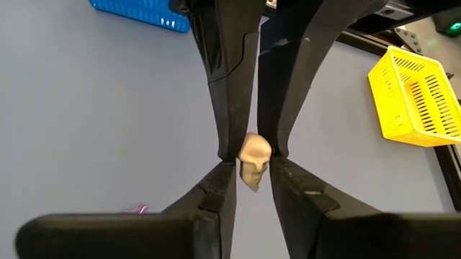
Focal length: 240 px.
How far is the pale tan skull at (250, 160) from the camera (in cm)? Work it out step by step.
Physical size ~ 1.4 cm
Endpoints: (238, 156), (267, 167)
Size in the image = sqrt((267 - 238)**2 + (167 - 156)**2) = 31 px
Depth = focal length * physical size / size in the image = 240 * 1.4 / 31 = 10.8 cm
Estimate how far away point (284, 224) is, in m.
0.087
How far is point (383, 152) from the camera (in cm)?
34.9
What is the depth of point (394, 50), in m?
0.376
